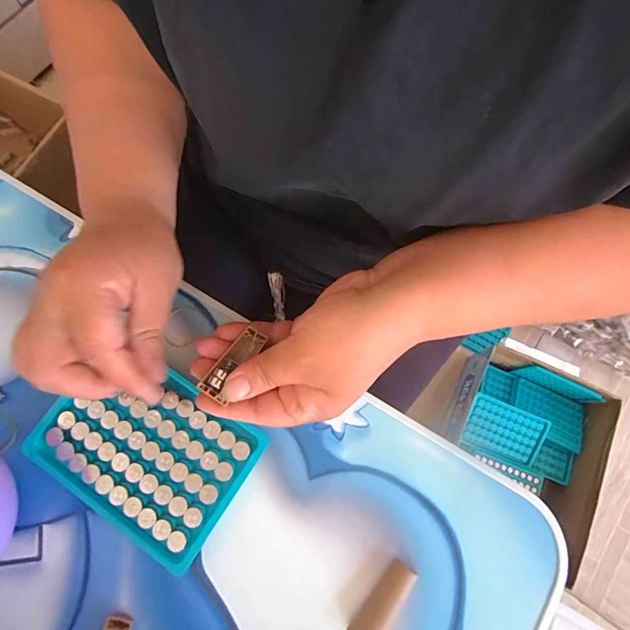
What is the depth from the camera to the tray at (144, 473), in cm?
25.2
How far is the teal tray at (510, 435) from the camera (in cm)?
70.6
